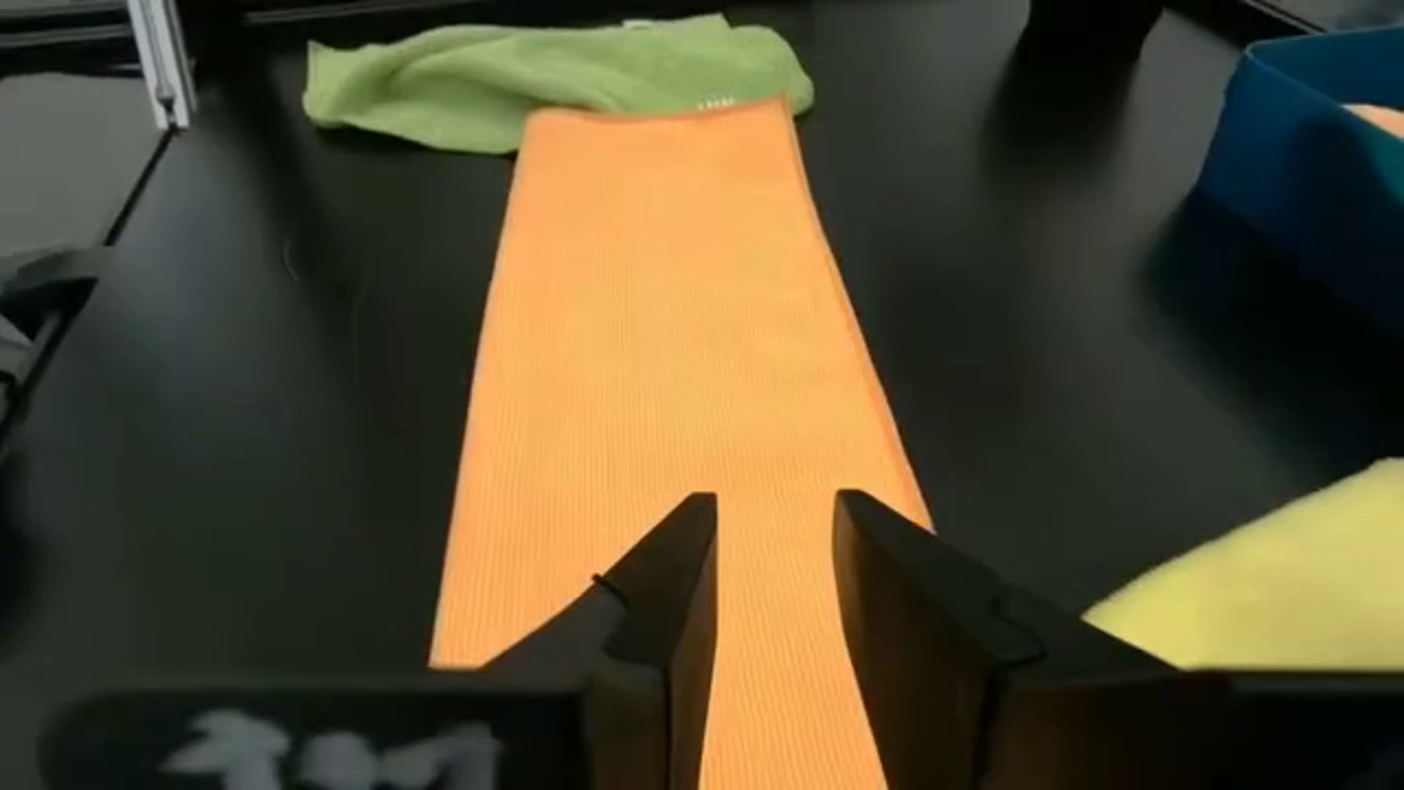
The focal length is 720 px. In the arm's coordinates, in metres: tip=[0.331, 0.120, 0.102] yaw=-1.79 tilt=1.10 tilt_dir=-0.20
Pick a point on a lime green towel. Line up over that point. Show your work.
Lime green towel: pixel (549, 80)
Where the gripper would land: (759, 744)
Error right in the image ≈ -0.103 m
Error up in the image ≈ 0.351 m
Image right, in the arm's axes = (cos(yaw), sin(yaw)) = (cos(-1.79), sin(-1.79)) = (-0.217, -0.976)
Image up, in the arm's axes = (-sin(yaw), cos(yaw)) = (0.976, -0.217)
Move = error right × image right + error up × image up = -0.103 × (-0.217, -0.976) + 0.351 × (0.976, -0.217) = (0.365, 0.024) m
Goal = tip + move = (0.331, 0.120) + (0.365, 0.024) = (0.696, 0.144) m
Length of the move = √(0.365² + 0.024²) = 0.366 m
Lined up before moving (within 0.02 m)? 0.366 ≥ 0.02, so no
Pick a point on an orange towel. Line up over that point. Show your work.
Orange towel: pixel (648, 350)
Where the gripper would land: (759, 744)
Error right in the image ≈ -0.038 m
Error up in the image ≈ 0.153 m
Image right, in the arm's axes = (cos(yaw), sin(yaw)) = (cos(-1.79), sin(-1.79)) = (-0.217, -0.976)
Image up, in the arm's axes = (-sin(yaw), cos(yaw)) = (0.976, -0.217)
Move = error right × image right + error up × image up = -0.038 × (-0.217, -0.976) + 0.153 × (0.976, -0.217) = (0.158, 0.004) m
Goal = tip + move = (0.331, 0.120) + (0.158, 0.004) = (0.489, 0.124) m
Length of the move = √(0.158² + 0.004²) = 0.158 m
Lined up before moving (within 0.02 m)? 0.158 ≥ 0.02, so no
